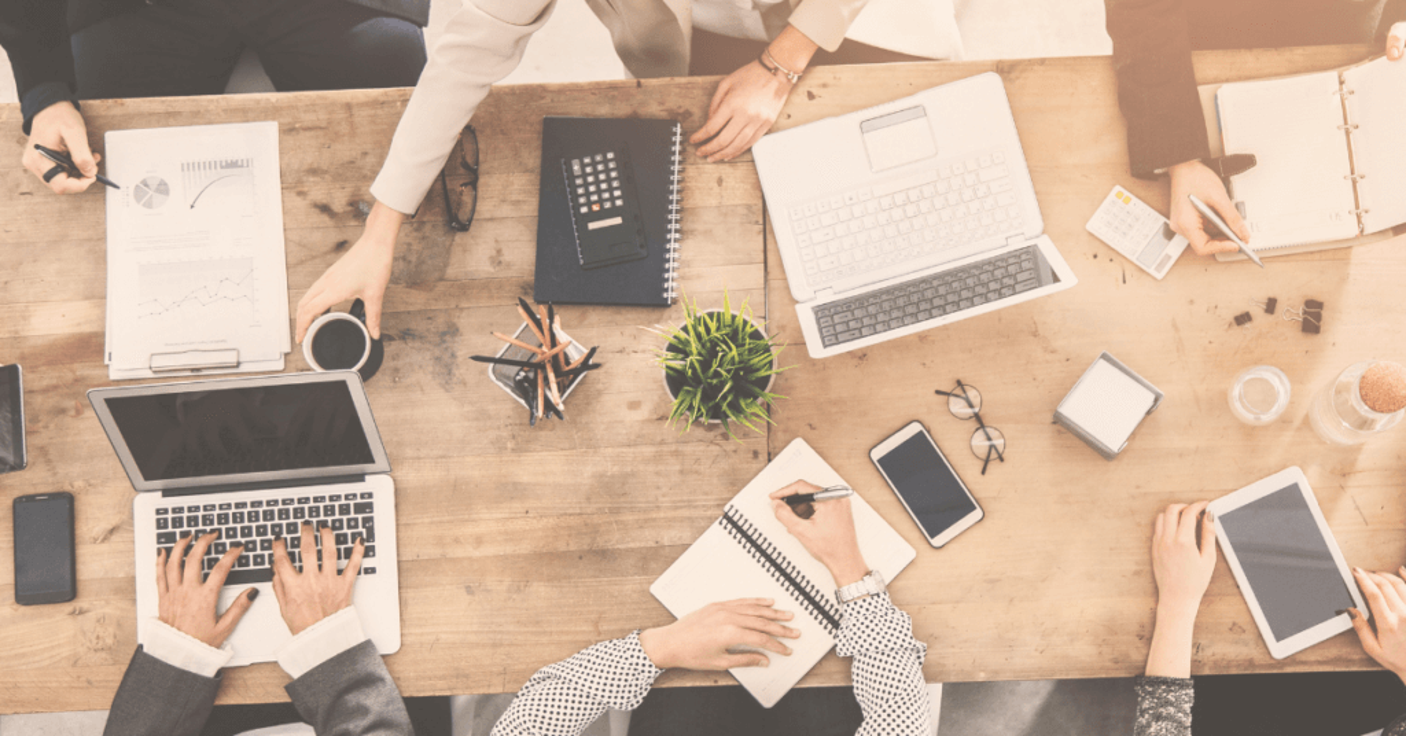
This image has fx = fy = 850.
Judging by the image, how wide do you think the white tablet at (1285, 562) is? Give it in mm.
125mm

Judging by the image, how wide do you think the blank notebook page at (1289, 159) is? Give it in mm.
141mm

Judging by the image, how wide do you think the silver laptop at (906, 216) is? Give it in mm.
317mm

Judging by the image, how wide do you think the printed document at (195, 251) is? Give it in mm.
217mm

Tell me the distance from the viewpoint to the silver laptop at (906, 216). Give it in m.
1.030m

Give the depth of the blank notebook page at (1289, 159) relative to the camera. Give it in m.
1.013m

